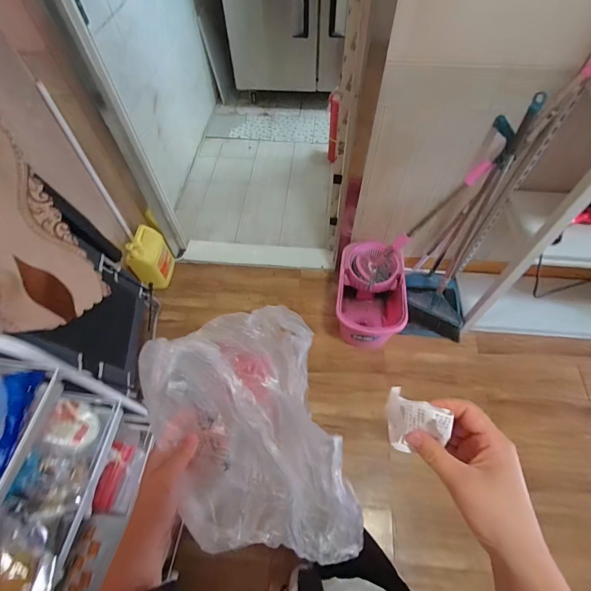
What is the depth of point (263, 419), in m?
0.370
